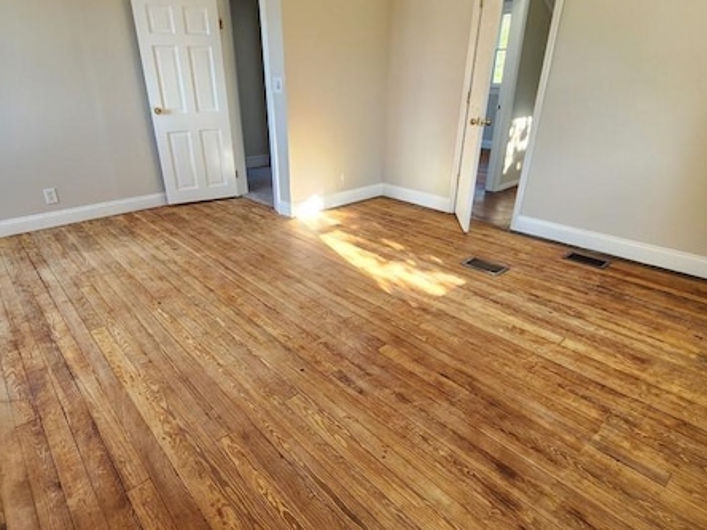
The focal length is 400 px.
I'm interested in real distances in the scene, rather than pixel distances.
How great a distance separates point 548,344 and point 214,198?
3.77m

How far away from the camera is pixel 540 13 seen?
4442 mm

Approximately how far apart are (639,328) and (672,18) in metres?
2.01

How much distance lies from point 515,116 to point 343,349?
12.4 ft

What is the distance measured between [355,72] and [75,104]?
2.66m

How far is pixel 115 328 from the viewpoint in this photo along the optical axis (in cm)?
222

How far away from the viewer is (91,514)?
124 cm

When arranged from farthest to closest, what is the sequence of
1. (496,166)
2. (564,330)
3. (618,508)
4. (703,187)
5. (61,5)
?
(496,166) > (61,5) > (703,187) > (564,330) > (618,508)

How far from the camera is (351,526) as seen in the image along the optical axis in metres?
1.25

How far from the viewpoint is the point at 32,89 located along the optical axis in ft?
11.0

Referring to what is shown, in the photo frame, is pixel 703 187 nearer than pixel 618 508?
No

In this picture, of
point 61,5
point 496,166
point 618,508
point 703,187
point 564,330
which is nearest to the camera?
point 618,508

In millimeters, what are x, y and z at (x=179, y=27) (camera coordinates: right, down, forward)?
(-1681, -2258, 3843)

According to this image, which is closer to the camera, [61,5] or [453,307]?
[453,307]

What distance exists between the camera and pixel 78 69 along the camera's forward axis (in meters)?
3.55

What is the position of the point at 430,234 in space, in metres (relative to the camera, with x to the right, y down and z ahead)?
(0.69, -0.26, 3.69)

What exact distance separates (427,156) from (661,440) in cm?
333

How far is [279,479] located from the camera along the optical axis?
138 cm

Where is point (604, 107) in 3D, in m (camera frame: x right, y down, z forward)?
(1.83, -1.15, 3.08)

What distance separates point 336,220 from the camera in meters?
4.02

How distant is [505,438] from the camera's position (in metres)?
1.59

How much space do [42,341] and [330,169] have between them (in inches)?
117

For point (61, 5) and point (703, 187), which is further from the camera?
point (61, 5)
